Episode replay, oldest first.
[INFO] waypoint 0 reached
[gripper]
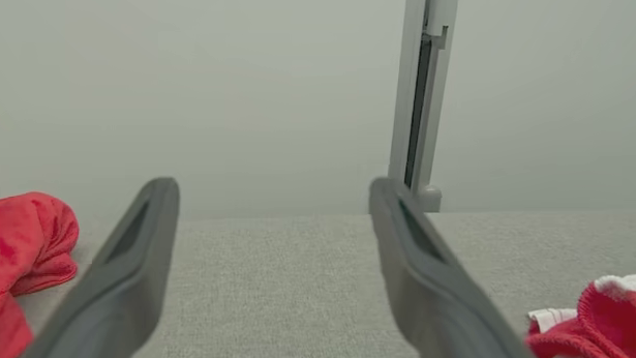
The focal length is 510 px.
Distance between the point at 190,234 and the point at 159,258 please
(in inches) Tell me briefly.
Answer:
14.8 inches
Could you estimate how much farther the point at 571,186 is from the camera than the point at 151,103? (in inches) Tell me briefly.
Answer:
Close to 7.5 inches.
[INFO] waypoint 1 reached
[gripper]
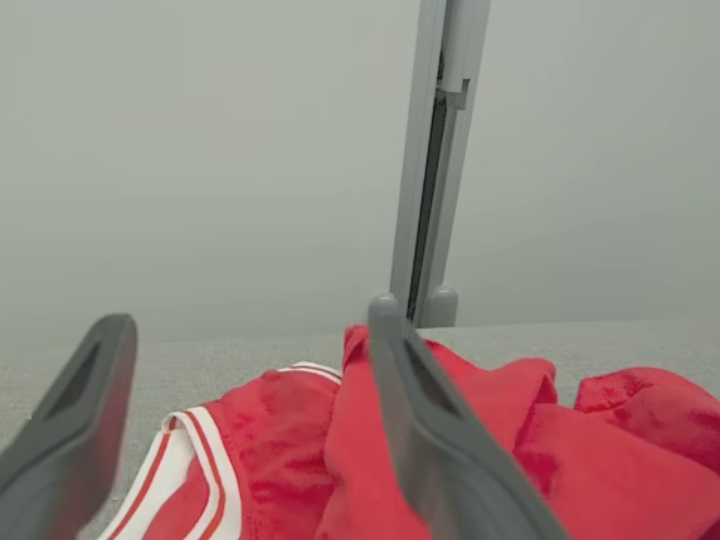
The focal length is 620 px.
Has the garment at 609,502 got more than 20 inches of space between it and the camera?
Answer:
No
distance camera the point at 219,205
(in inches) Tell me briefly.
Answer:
It's 27.4 inches away.
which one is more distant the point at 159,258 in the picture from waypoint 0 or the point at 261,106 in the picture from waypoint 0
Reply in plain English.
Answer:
The point at 261,106 in the picture from waypoint 0, by depth.
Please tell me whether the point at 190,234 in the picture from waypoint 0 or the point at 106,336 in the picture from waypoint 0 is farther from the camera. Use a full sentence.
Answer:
The point at 190,234 in the picture from waypoint 0 is the more distant one.
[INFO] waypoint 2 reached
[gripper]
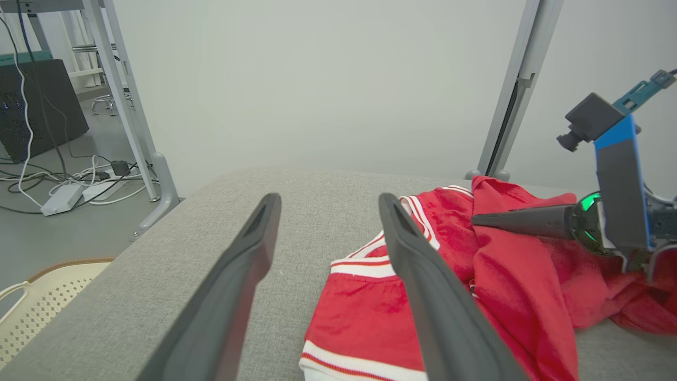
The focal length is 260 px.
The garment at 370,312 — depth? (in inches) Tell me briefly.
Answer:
Close to 8.0 inches.
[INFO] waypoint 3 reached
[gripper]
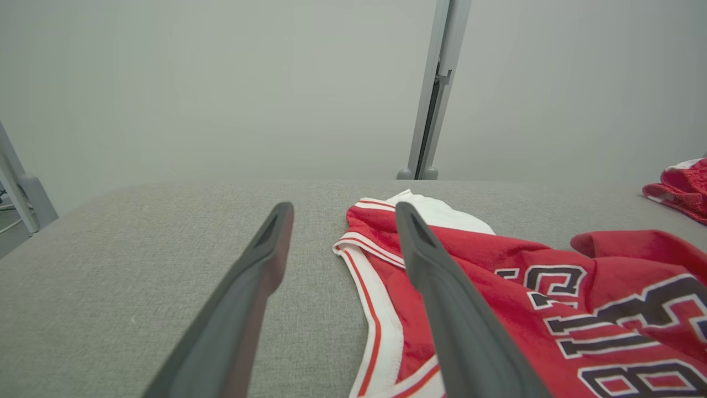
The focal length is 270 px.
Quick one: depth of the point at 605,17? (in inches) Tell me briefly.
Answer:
Around 24.5 inches.
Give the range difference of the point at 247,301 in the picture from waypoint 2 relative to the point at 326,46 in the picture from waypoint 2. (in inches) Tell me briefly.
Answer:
Something like -22.3 inches.
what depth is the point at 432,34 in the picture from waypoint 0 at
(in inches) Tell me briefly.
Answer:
30.2 inches, roughly.
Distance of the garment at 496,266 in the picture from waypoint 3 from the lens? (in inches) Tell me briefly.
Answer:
It's about 8.7 inches away.
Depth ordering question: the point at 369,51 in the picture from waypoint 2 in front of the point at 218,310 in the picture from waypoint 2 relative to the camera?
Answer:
No
